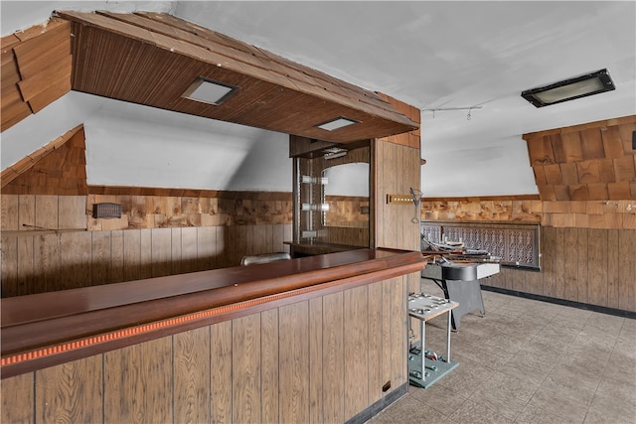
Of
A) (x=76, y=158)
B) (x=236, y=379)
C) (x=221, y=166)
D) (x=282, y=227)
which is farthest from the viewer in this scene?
(x=282, y=227)

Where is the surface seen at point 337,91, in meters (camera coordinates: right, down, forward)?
(0.11, -0.66, 1.76)

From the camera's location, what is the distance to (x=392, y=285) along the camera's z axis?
2201 mm

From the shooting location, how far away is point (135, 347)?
3.92 ft

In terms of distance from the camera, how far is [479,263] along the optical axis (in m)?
3.20

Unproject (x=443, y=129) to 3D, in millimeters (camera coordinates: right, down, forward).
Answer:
(1455, -955, 3693)

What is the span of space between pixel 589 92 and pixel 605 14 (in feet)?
3.96

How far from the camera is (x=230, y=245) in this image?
367cm

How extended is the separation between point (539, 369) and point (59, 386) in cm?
320

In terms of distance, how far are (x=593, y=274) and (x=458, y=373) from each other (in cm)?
297

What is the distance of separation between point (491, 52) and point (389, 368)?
214 cm

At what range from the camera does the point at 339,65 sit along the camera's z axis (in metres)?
2.07

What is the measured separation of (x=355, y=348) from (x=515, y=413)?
1.17 metres

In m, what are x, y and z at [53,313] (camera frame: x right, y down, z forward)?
(-0.80, 0.31, 0.97)

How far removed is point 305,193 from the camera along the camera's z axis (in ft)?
10.9

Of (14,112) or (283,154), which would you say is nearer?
(14,112)

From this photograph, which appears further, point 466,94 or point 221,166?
point 221,166

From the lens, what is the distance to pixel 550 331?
3.47 meters

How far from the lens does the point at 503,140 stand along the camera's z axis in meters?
4.09

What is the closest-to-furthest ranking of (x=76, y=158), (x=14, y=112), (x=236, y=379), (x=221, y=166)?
(x=14, y=112), (x=236, y=379), (x=76, y=158), (x=221, y=166)

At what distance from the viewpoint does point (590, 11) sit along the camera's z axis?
1.53 metres

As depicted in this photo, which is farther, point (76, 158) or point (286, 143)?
point (286, 143)

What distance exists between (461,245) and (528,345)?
4.40ft
